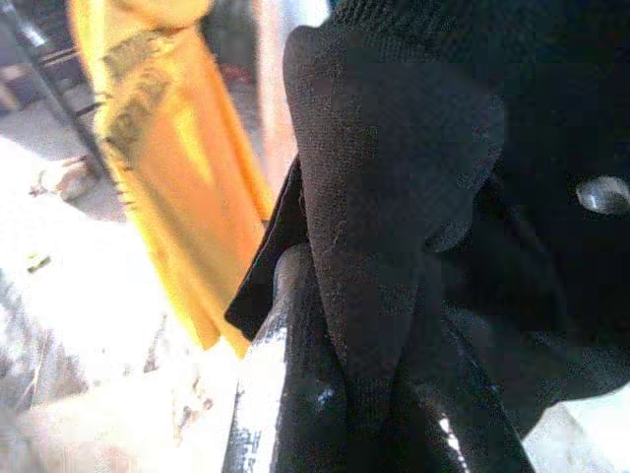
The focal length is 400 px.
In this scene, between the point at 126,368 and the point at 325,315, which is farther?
the point at 126,368

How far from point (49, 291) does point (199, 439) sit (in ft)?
1.792

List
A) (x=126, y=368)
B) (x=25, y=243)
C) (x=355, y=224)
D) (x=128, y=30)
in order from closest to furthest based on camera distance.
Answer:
(x=355, y=224), (x=128, y=30), (x=126, y=368), (x=25, y=243)

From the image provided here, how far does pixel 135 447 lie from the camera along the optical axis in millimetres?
738

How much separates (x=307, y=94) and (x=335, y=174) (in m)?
0.016

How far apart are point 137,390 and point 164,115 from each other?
0.650 m

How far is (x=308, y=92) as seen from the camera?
0.065m

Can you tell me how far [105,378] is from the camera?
0.818 metres

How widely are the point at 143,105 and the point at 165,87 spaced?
0.138 ft

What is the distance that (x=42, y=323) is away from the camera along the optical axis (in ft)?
2.964

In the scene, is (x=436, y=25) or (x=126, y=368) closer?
(x=436, y=25)

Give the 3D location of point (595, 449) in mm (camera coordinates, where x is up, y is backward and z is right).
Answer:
(-365, -674, 474)

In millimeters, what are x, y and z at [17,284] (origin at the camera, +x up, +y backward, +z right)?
(-119, -980, -754)

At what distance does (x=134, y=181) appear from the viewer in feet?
1.055

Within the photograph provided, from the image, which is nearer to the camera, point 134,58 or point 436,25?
point 436,25

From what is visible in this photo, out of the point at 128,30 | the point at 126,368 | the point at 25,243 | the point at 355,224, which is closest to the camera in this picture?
the point at 355,224

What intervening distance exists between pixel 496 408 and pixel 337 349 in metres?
0.023

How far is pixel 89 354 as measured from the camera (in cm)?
85.1

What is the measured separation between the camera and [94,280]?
962mm

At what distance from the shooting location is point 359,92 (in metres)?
0.058

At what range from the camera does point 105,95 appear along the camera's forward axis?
30.2 centimetres

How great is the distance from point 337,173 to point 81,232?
120.1 centimetres

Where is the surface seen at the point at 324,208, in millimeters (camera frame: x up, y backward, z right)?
(4, -61, 1)
